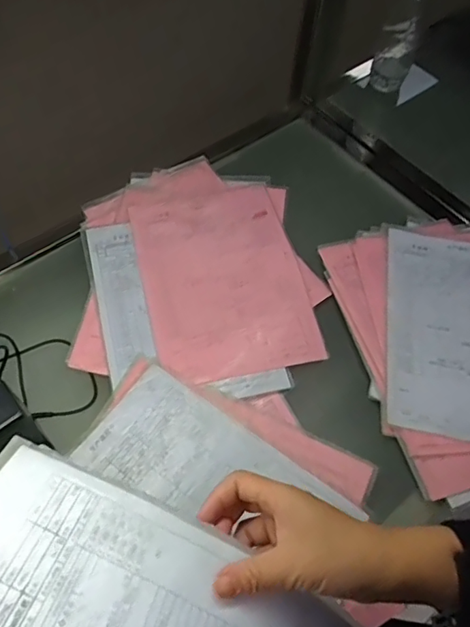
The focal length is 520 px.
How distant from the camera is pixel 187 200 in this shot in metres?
0.796

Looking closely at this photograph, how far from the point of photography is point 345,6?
776mm

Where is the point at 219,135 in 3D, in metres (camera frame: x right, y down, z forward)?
(-0.029, -0.335, 0.972)

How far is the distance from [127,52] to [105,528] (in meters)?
0.874

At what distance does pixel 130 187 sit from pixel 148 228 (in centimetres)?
8.5

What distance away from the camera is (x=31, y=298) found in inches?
27.44

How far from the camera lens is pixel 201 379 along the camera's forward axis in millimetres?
647

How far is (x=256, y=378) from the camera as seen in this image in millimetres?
655

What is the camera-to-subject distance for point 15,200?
106.4 centimetres

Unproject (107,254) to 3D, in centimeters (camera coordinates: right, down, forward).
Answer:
(-17.8, -8.2, 72.3)

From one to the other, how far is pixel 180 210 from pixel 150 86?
1.106 feet

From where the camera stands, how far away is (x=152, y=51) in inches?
36.85

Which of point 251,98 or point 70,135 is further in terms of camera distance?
point 70,135

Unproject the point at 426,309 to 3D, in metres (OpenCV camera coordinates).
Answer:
(0.262, -0.005, 0.724)

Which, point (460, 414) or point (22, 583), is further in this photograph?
point (460, 414)

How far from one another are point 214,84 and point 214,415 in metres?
0.611

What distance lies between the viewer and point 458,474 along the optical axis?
611 mm

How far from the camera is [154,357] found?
65.2cm

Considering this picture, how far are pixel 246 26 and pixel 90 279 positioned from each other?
491mm

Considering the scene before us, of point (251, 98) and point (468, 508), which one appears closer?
point (468, 508)

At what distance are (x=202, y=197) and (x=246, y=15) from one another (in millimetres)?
310

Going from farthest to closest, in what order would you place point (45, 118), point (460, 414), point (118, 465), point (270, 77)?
point (45, 118) → point (270, 77) → point (460, 414) → point (118, 465)

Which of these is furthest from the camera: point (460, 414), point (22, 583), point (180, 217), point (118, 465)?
point (180, 217)
